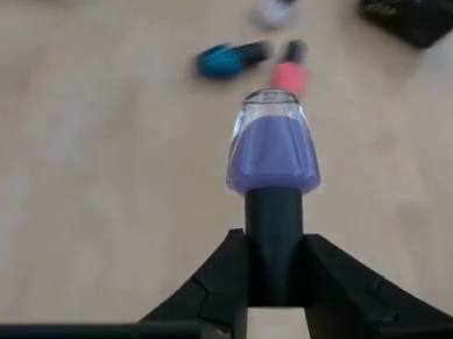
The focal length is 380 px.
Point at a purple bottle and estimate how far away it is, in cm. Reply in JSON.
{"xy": [273, 161], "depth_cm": 10.0}
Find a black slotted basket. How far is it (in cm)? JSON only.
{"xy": [417, 4], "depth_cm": 35.4}
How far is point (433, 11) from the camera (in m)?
0.352
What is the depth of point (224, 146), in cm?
24.3
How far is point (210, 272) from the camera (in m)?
0.078
